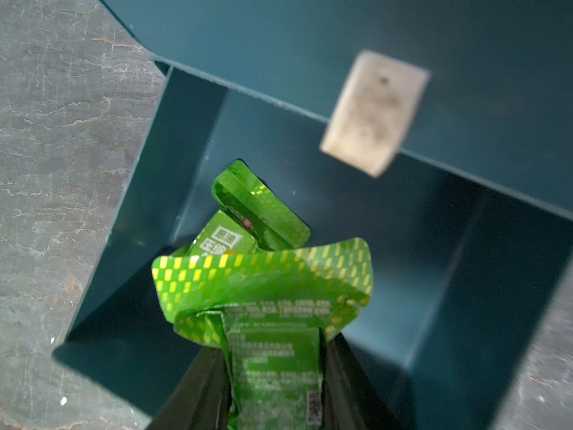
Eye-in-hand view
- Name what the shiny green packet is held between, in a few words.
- the black gripper fingers
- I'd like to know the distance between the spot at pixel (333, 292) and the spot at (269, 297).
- Roughly 2.1 cm in a straight line.
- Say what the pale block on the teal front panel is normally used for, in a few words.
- pulling the drawer open
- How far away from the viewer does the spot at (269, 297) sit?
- It's roughly 7.9 cm from the lens.
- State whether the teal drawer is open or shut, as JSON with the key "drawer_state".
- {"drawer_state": "open"}
